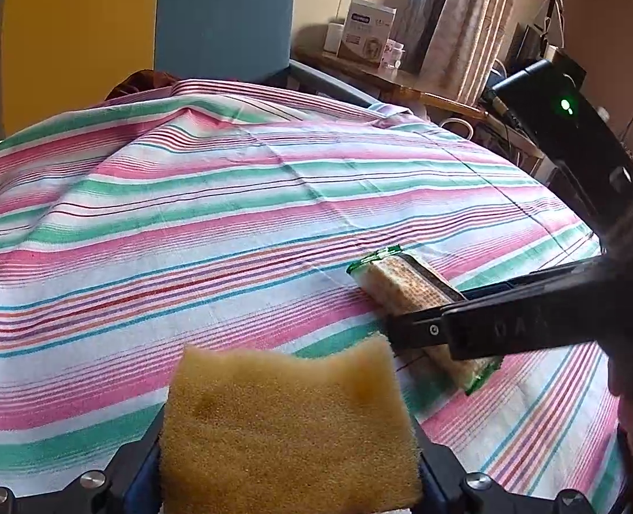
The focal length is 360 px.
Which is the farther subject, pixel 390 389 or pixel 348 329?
pixel 348 329

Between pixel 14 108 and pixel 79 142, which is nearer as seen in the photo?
pixel 79 142

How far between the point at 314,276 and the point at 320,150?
20.5 centimetres

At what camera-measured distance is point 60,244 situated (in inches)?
6.84

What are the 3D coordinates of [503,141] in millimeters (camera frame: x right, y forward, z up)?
(934, 1542, 609)

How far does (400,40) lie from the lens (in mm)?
1352

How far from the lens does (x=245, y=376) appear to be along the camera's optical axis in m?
0.104

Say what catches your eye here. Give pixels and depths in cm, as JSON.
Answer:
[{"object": "striped cloth", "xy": [177, 235], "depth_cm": 21.1}, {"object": "yellow sponge", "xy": [287, 436], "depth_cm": 9.1}, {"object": "packet", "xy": [402, 281], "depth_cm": 19.9}]

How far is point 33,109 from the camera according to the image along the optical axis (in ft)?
1.867

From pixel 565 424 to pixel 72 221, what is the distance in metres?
0.343

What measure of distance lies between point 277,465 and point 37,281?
161 mm

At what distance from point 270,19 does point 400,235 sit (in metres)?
0.821

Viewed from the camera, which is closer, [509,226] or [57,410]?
[57,410]

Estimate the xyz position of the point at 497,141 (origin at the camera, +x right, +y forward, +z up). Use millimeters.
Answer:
(923, 1584, 620)

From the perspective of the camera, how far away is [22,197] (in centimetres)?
19.9

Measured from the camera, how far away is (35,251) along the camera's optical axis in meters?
0.158

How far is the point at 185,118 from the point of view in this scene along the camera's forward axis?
0.320 meters

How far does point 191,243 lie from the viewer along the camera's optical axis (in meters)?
0.208
